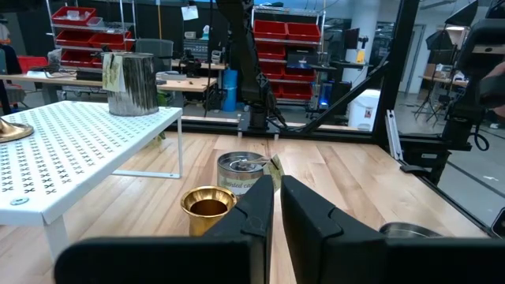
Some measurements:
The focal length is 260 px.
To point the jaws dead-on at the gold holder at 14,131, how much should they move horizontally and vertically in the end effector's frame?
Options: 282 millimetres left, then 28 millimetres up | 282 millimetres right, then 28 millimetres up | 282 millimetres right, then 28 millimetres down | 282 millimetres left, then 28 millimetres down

282 millimetres left, then 28 millimetres down

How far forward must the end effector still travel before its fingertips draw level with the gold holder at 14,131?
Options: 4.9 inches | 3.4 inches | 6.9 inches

6.9 inches

